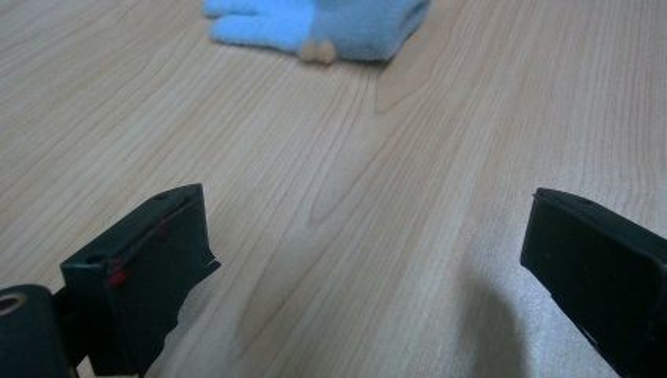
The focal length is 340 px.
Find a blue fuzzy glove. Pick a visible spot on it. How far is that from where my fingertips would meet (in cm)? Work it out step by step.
Where the fingertips would meet: at (362, 212), depth ≈ 11.4 cm
Blue fuzzy glove: at (324, 30), depth ≈ 16.5 cm
Forward = object depth - fingertip depth = 16.5 - 11.4 = 5.1 cm
Right of the fingertips ≈ -1.4 cm
Down from the fingertips ≈ -8.4 cm
Distance = √(forward² + right² + down²) = √(5.1² + (-1.4)² + (-8.4)²) = 9.9 cm
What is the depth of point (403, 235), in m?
0.118
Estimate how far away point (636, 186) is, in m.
0.121
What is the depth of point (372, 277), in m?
0.111
